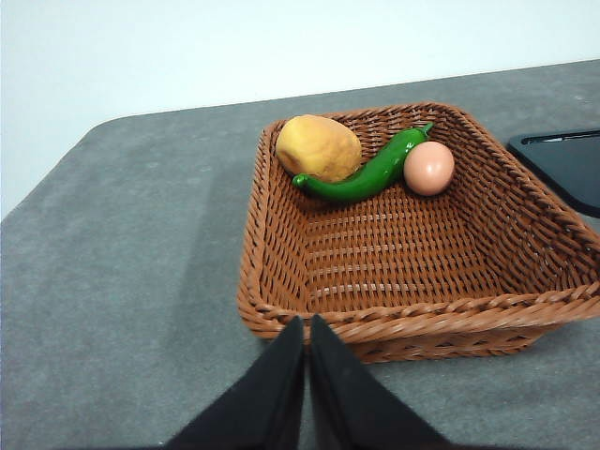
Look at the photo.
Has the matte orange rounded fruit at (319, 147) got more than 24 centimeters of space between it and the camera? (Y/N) Y
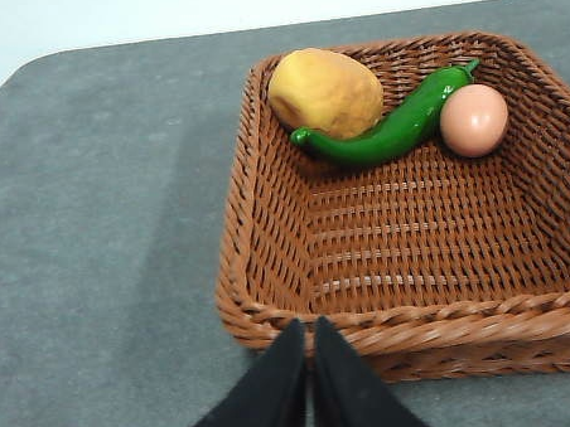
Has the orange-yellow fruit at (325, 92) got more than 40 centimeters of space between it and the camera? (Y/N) N
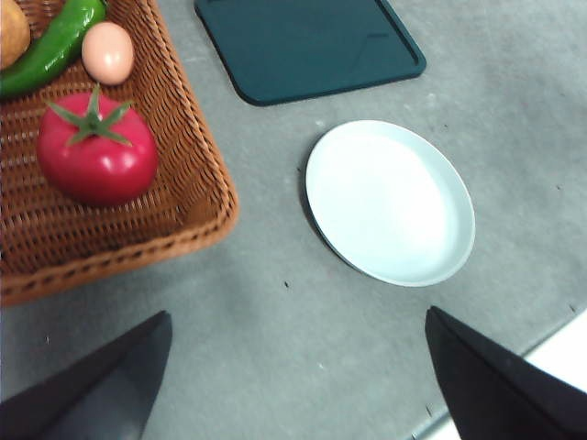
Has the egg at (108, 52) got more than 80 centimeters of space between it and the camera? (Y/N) N
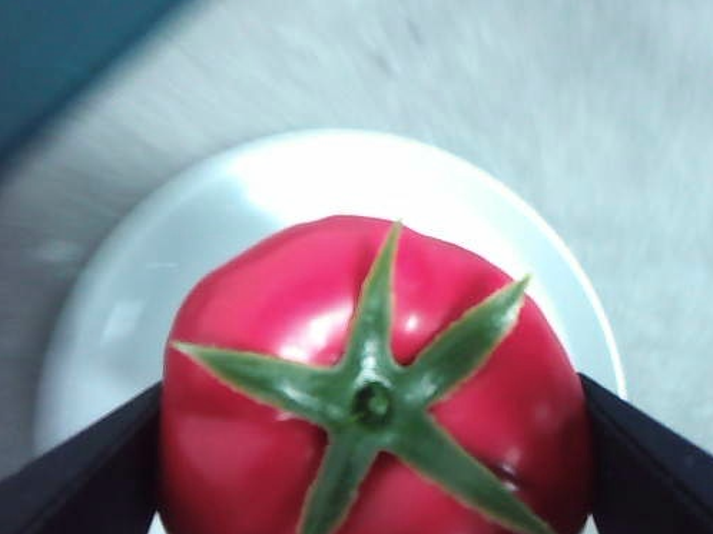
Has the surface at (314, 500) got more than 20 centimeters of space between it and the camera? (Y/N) N
